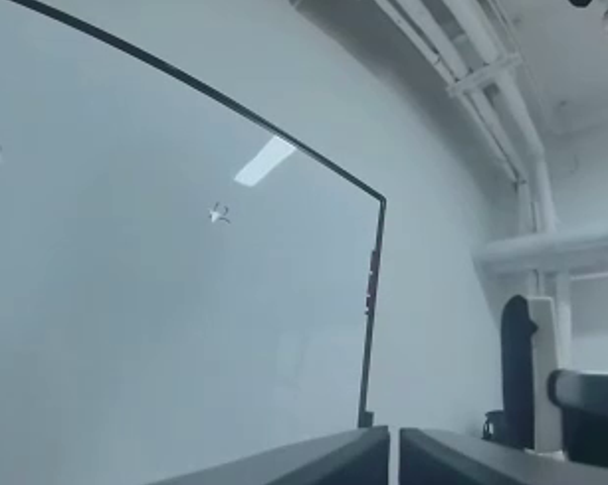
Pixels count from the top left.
How far away does pixel column 121, row 321 sit from the point where this was shot? Answer: around 443 millimetres
What depth would a depth sensor at the camera report for pixel column 311, row 187? Answer: around 714 millimetres
Measure how much further back pixel column 185, row 196 is relative to pixel column 549, row 476. Answer: around 504 millimetres
the depth at pixel column 456, row 299? Answer: around 1516 millimetres
Would you say pixel column 601, row 86 or pixel column 242, row 347 is farther from the camera? Answer: pixel column 601, row 86
Based on this photo, what's the distance between pixel column 185, row 196 and pixel column 601, row 86? Answer: around 2817 millimetres
